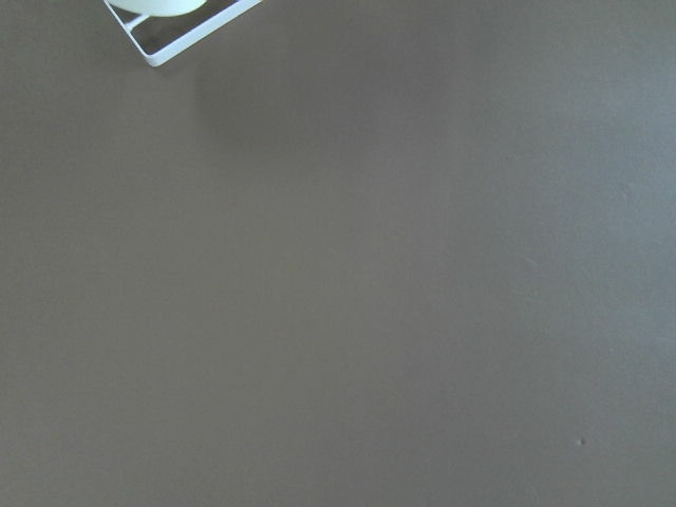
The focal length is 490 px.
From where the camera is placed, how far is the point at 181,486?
0.290 metres

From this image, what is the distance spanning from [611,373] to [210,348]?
0.948 feet

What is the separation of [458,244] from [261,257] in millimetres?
131

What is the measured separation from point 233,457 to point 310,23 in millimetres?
266

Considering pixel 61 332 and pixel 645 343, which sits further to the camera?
pixel 645 343

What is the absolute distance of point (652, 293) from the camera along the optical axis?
36.8cm

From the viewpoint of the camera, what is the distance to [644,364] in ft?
1.213

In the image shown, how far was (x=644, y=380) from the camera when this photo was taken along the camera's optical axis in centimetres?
37.1

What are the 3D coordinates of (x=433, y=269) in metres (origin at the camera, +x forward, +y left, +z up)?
(0.325, -0.063, -0.009)

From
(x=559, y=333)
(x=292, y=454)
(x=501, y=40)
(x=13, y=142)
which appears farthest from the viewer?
(x=559, y=333)

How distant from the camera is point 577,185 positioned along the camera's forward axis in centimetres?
34.9

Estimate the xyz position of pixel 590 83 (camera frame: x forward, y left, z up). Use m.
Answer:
(0.348, -0.179, 0.122)

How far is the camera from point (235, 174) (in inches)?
11.45

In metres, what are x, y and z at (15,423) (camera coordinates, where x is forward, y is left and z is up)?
(0.267, 0.177, -0.091)

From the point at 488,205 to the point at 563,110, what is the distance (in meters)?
0.088

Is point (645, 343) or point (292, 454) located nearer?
point (292, 454)

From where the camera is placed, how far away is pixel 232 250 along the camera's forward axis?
293 millimetres

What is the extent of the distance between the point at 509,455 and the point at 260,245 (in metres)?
0.228

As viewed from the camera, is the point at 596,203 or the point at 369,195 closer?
the point at 369,195

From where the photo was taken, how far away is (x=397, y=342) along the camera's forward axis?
321mm

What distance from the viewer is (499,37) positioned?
0.328 metres

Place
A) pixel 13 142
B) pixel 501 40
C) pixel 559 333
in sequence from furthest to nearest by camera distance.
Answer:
pixel 559 333 > pixel 501 40 > pixel 13 142

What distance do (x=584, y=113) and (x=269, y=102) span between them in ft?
0.729
